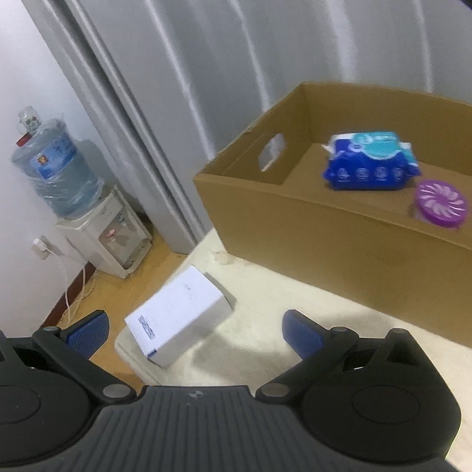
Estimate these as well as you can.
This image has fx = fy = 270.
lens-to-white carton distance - 25.9 centimetres
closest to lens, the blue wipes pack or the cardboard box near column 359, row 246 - the cardboard box
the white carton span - 9.6 centimetres
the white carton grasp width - 6.6 centimetres
